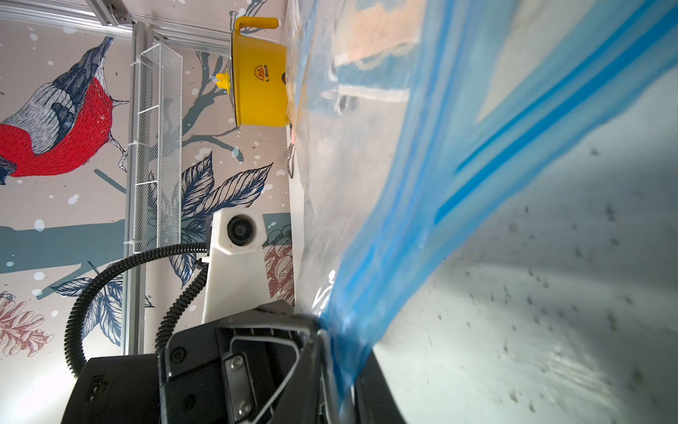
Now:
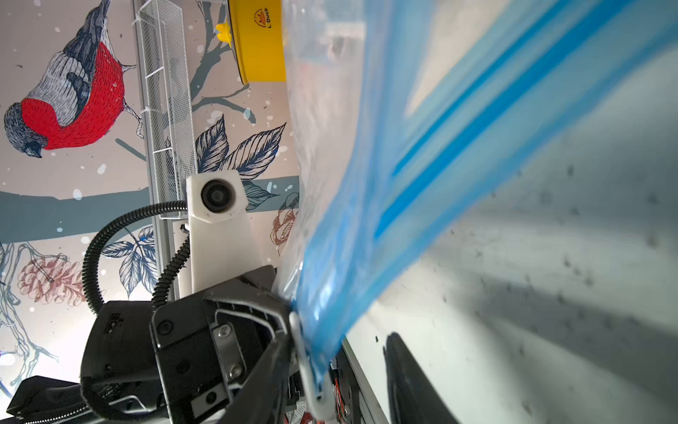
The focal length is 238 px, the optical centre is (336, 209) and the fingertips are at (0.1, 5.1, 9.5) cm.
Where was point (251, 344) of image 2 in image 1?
[262, 378]
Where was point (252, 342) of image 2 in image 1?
[263, 376]
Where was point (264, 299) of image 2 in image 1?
[288, 319]
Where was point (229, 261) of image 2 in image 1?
[236, 294]
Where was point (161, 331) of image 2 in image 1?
[174, 359]
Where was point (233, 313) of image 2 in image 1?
[251, 339]
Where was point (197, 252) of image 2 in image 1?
[213, 284]
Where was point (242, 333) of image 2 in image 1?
[255, 365]
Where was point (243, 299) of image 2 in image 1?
[264, 322]
